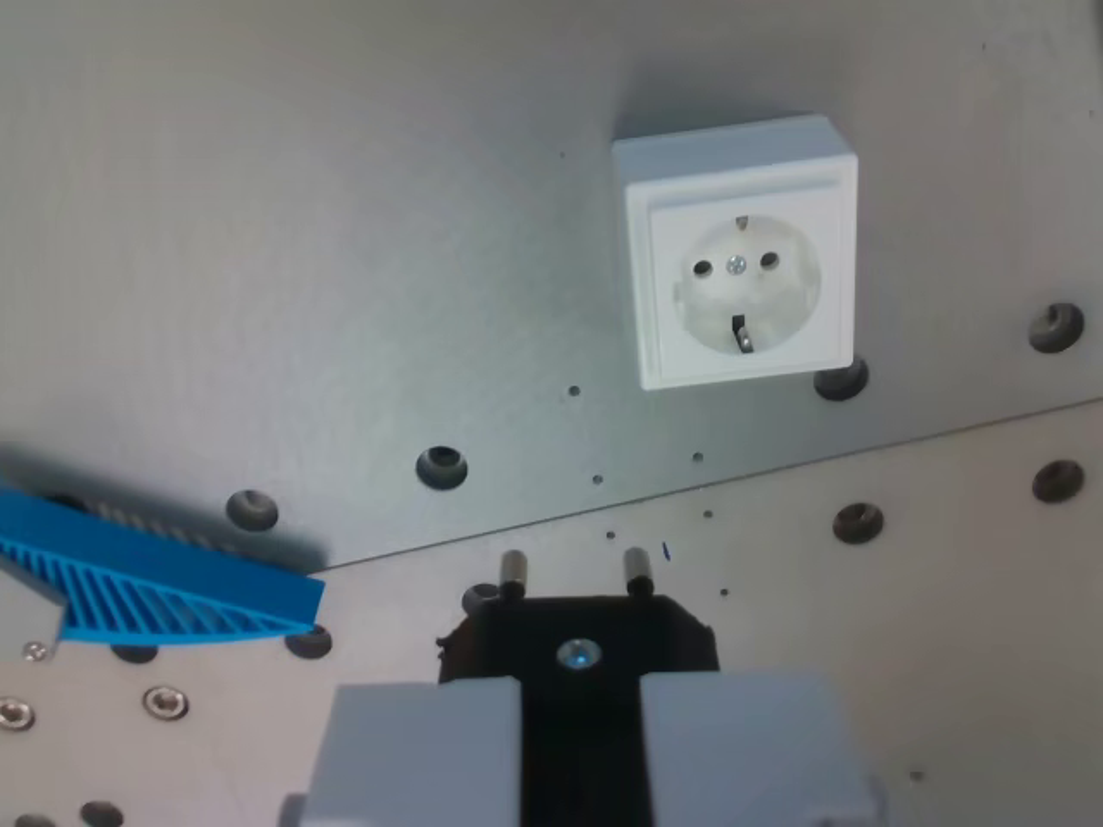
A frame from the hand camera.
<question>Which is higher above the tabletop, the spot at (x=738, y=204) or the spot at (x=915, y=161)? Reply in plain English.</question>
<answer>It's the spot at (x=738, y=204).</answer>
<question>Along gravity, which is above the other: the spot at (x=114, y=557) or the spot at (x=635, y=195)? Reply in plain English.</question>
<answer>The spot at (x=635, y=195) is higher.</answer>
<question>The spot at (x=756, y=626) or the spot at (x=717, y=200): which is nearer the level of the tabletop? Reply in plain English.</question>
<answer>The spot at (x=756, y=626) is lower.</answer>
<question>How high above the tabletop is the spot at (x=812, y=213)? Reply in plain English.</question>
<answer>Its height is 5.2 cm.</answer>
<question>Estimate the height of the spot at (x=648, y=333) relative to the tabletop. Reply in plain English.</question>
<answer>It's 4.9 cm up.</answer>
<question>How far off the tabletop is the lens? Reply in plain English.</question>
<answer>It's 31.8 cm up.</answer>
